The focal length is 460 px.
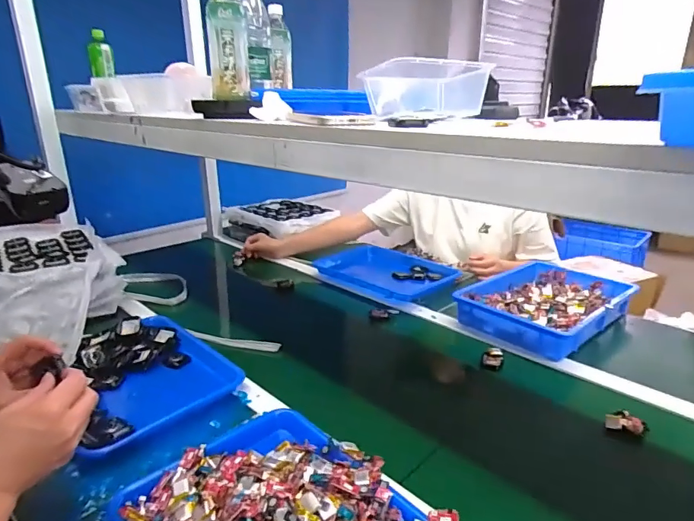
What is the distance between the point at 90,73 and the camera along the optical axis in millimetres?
1158

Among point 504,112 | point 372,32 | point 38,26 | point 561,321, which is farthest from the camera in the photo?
point 372,32

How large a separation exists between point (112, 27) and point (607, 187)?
1312mm

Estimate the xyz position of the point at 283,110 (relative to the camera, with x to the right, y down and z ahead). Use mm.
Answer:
(-86, -202, 616)

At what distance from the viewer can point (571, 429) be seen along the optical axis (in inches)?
28.85

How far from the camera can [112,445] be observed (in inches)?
22.99

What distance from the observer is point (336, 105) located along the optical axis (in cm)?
62.7

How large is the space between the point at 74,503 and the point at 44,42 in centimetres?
100.2

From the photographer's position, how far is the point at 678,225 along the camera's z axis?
0.313m

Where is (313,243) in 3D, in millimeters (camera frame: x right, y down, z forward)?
(-95, -48, 1281)

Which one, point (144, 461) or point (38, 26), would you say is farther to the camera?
point (38, 26)

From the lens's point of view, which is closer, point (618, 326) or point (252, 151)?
point (252, 151)

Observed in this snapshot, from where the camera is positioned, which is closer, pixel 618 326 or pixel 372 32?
pixel 618 326

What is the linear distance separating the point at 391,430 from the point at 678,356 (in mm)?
630

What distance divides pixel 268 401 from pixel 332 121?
1.453ft

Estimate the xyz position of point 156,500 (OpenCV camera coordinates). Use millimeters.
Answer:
(-205, 258, 492)

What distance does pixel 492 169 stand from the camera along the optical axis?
1.285 ft

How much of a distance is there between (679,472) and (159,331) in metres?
0.865

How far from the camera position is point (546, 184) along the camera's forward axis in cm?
36.6

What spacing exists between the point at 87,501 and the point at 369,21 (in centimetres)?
241.5

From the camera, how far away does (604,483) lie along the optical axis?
0.701 m

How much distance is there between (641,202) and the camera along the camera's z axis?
0.325 m

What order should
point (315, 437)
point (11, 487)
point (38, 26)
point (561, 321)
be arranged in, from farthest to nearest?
1. point (38, 26)
2. point (561, 321)
3. point (315, 437)
4. point (11, 487)
